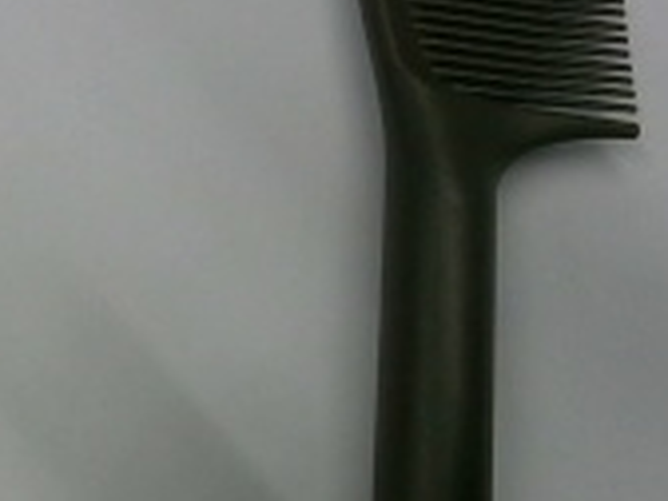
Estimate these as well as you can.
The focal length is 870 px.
**Depth estimate for point <662, 97>, please. Answer in cm.**
16.9

**Let me know the depth of point <212, 149>. Answer in cm.**
15.5

**Compute the depth of point <419, 165> in camera coordinates. Answer in cm.**
14.6

**How far is point <212, 149> from point <514, 471> (cm)?**
7.7

**So how far away from us is point <1, 125> in this picture (cm)?**
15.1

**Find the depth of point <129, 105>. Answer in cm.**
15.5

**How far is point <650, 475> from me, looking through this camera (cm)?**
15.2

**Distance of point <514, 471> from the lens (cm)?**
14.9

